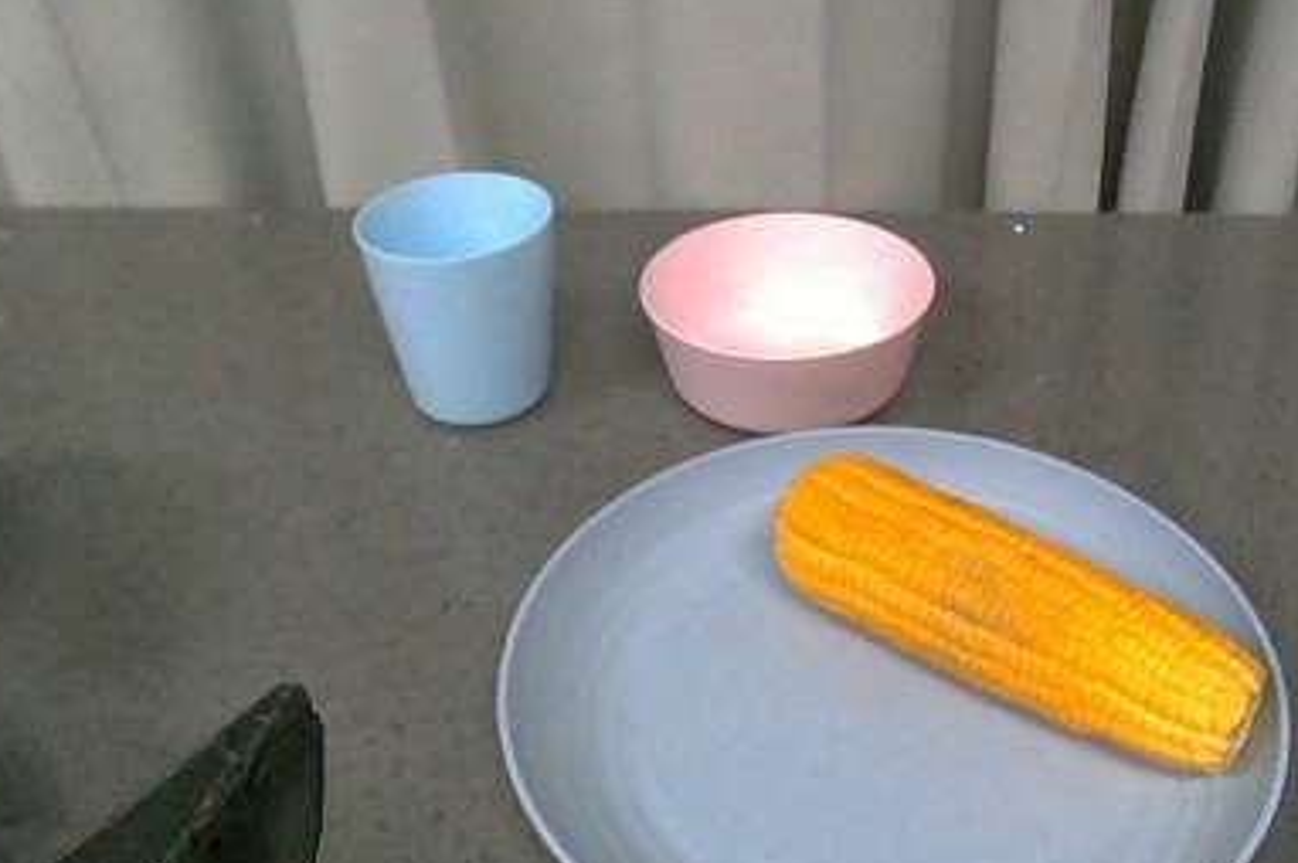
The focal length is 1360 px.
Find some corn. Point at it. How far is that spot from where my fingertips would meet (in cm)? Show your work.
Where the fingertips would meet: at (871, 717), depth ≈ 10.0 cm
Corn: at (949, 582), depth ≈ 39.9 cm
Forward = object depth - fingertip depth = 39.9 - 10.0 = 29.9 cm
Right of the fingertips ≈ 4.6 cm
Down from the fingertips ≈ 2.7 cm
Total distance = sqrt(forward^2 + right^2 + down^2) = sqrt(29.9^2 + 4.6^2 + 2.7^2) = 30.4 cm
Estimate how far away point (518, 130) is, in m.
0.728
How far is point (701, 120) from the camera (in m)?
0.693
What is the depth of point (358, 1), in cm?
66.4
